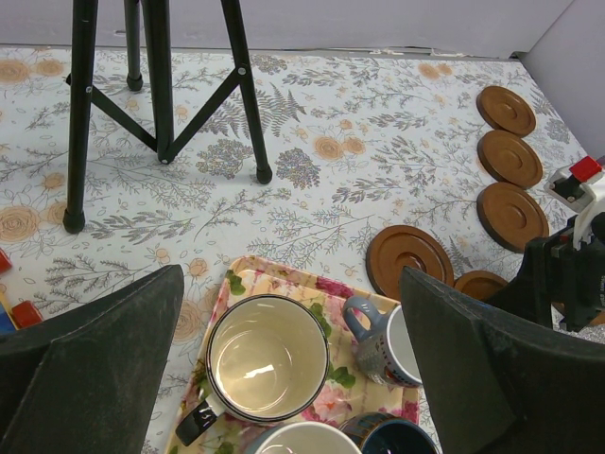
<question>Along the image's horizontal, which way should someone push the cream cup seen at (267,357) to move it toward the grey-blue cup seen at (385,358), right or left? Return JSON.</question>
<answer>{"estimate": "right"}</answer>
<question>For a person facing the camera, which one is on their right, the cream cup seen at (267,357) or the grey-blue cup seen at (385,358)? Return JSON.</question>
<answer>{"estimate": "the cream cup"}</answer>
